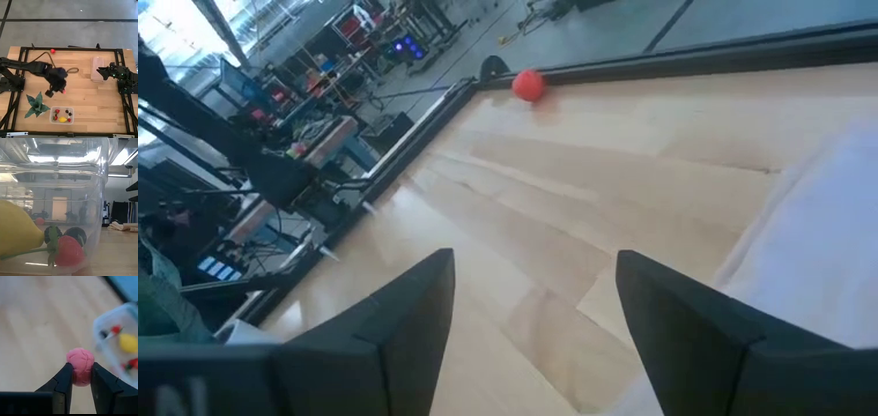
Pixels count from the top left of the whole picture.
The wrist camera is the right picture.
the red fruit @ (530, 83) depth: 0.52 meters
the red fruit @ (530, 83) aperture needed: 0.04 meters
